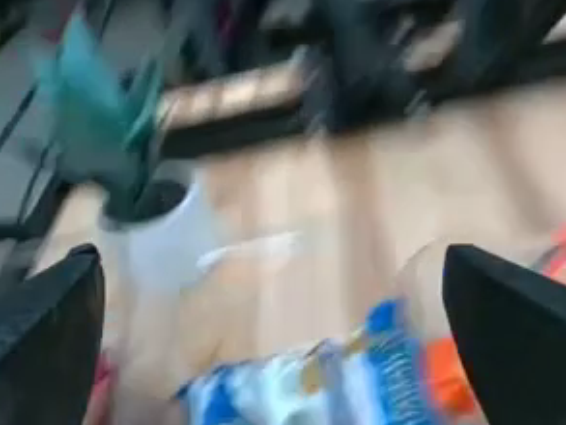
Depth to the spot at (x=485, y=151), please. (Unit: m) Leave out the unit.
0.613

From this vantage point, how far off is the spot at (x=190, y=22) (m)? Leave out the unit.
2.397

Give me the depth of the spot at (x=381, y=424). (Unit: m) Leave out the unit.
0.299

What distance separates the spot at (x=176, y=406) from the camera (m)? Leave out the unit.
0.465

Need depth of the spot at (x=522, y=68) from the camera. (Unit: m) Leave out the unit.
0.682

What's the camera depth reading for the spot at (x=536, y=167) (m)? Leave out the unit.
0.578

Can you tell how far the spot at (x=458, y=313) is from the camera (m)? Leave out the unit.
0.105

